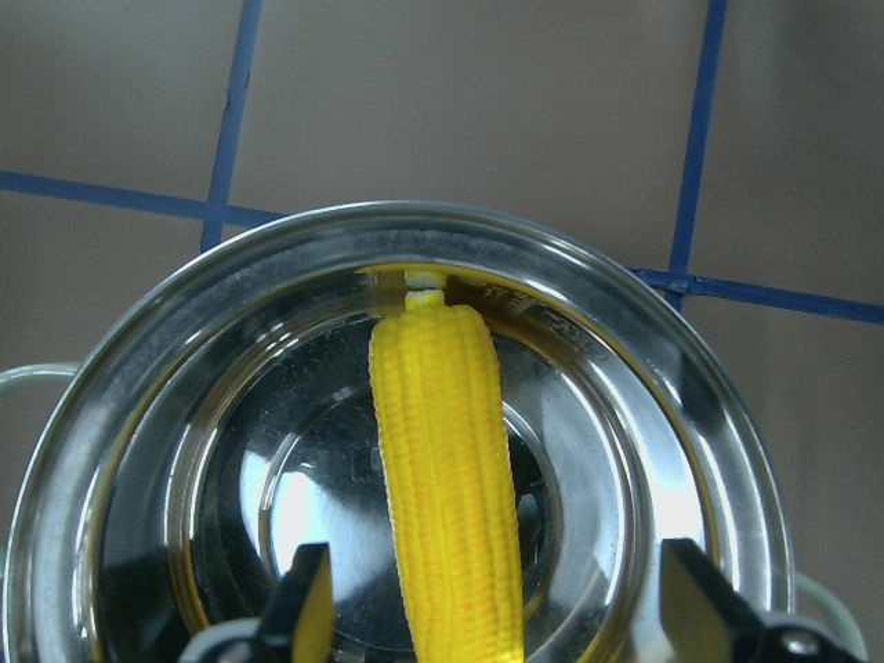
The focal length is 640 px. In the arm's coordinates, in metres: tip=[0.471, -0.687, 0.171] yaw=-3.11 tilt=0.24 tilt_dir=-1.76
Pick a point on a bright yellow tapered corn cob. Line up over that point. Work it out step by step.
Bright yellow tapered corn cob: at (434, 359)
Where the gripper would land: (471, 520)
Offset right in the image ≈ -0.012 m
Offset up in the image ≈ 0.056 m
Image right, in the arm's axes = (cos(yaw), sin(yaw)) = (cos(-3.11), sin(-3.11)) = (-1.000, -0.032)
Image up, in the arm's axes = (-sin(yaw), cos(yaw)) = (0.032, -1.000)
Move = offset right × image right + offset up × image up = -0.012 × (-1.000, -0.032) + 0.056 × (0.032, -1.000) = (0.014, -0.056) m
Goal = tip + move = (0.471, -0.687) + (0.014, -0.056) = (0.485, -0.743) m
Distance to move = √(0.014² + (-0.056)²) = 0.058 m
Already lined up (within 0.02 m)? 0.058 ≥ 0.02, so no
